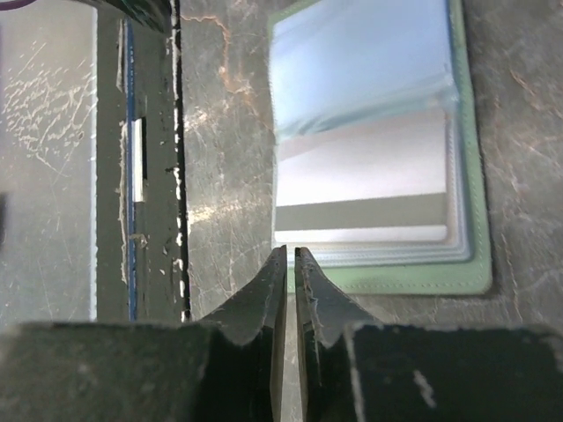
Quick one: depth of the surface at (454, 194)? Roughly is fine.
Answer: 14 centimeters
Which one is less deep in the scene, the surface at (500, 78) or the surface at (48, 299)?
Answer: the surface at (500, 78)
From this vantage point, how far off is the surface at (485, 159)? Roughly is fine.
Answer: 15 centimeters
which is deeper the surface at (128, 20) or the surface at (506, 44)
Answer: the surface at (128, 20)
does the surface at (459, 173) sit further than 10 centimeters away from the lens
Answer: yes
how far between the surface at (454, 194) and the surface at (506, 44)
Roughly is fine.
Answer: 6 centimeters
